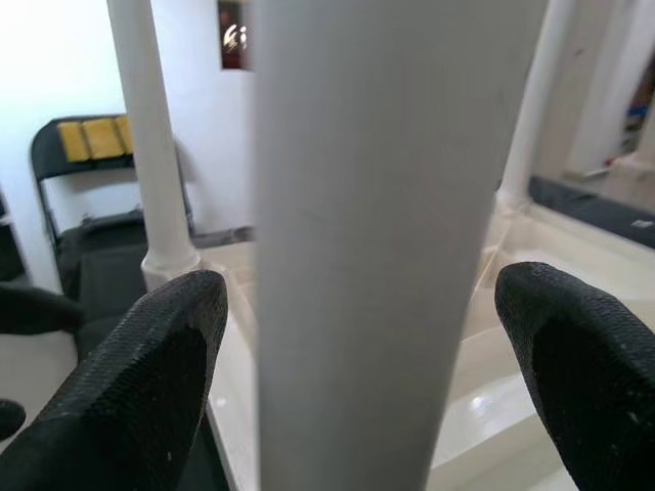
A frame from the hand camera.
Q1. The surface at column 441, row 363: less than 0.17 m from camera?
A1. Yes.

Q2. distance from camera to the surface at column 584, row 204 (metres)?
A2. 0.87 m.

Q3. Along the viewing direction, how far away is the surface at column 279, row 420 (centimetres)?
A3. 8 cm.

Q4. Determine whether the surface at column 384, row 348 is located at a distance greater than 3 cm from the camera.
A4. Yes.

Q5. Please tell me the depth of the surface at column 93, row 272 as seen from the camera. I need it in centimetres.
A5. 73 cm.

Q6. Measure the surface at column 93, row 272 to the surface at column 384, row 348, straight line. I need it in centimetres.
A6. 78 cm.

